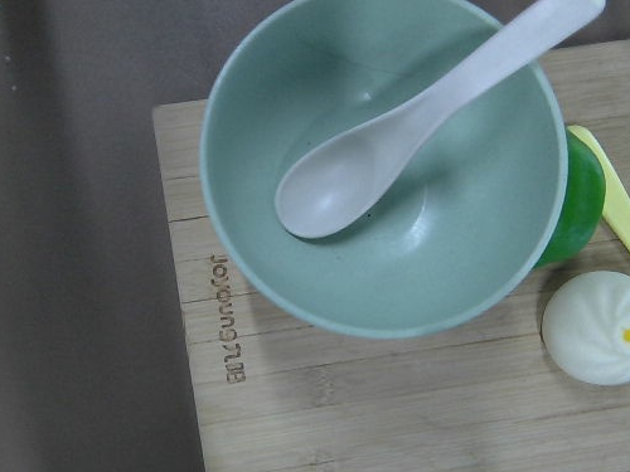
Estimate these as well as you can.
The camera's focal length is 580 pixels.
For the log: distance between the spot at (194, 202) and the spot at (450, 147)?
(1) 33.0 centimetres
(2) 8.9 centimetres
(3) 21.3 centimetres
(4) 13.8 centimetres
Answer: 4
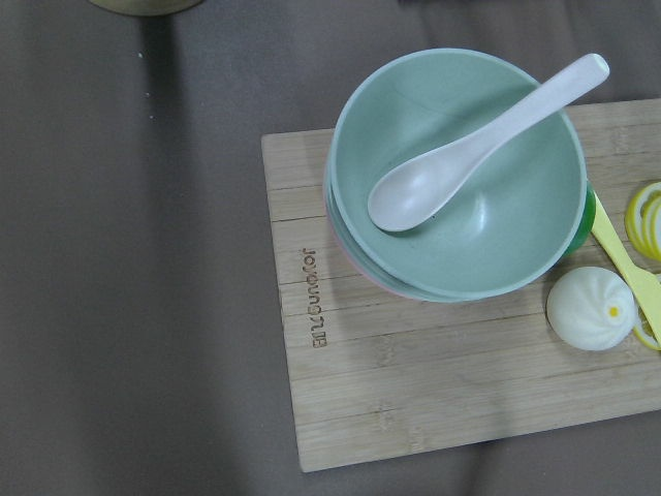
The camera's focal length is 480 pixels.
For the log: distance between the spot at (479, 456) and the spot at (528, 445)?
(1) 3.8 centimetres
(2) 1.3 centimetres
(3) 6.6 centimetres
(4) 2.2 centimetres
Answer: 1
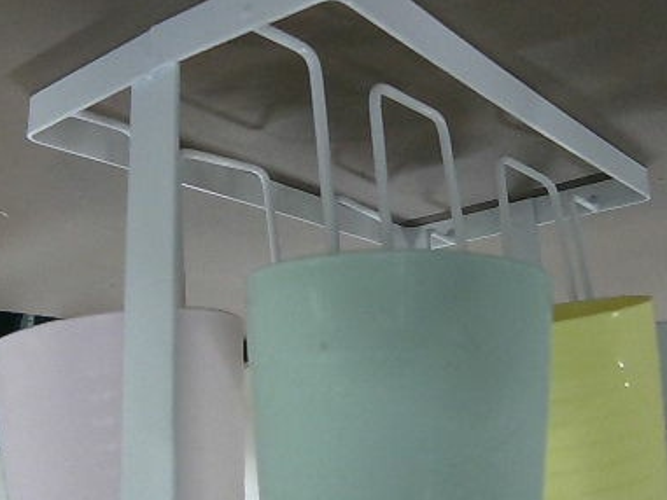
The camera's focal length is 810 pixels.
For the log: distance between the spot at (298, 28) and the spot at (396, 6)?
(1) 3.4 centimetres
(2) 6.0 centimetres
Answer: 1
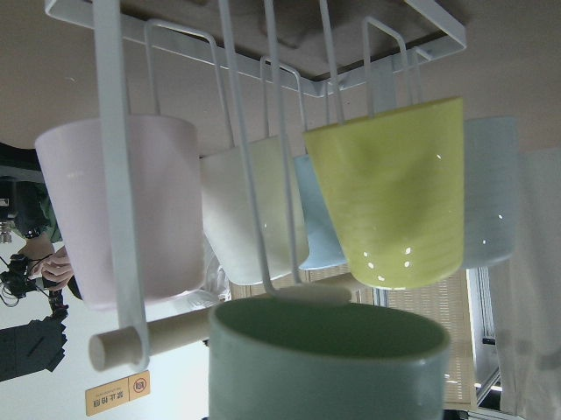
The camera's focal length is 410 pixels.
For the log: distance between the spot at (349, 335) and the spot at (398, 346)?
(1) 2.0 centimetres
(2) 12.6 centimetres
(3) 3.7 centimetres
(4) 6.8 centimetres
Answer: 1
